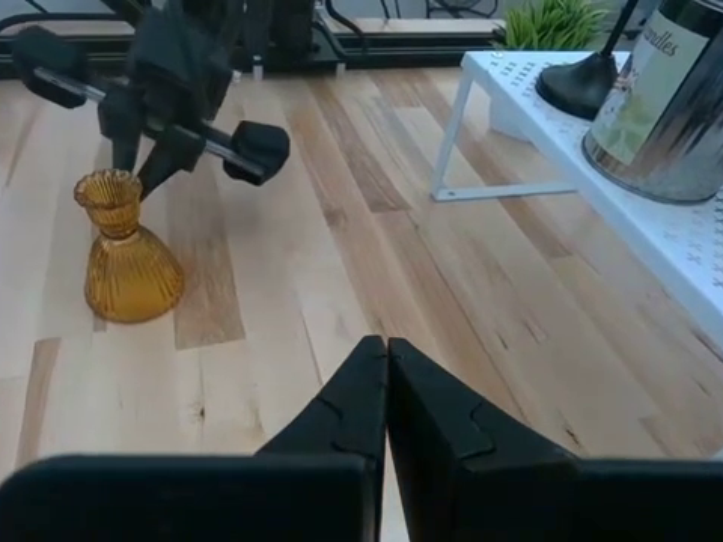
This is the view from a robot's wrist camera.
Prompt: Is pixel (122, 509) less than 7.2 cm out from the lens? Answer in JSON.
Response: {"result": true}

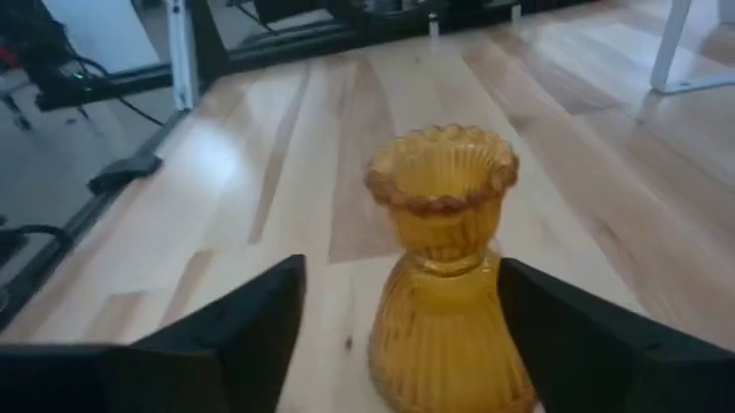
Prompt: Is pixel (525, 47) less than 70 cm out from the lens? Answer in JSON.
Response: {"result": true}

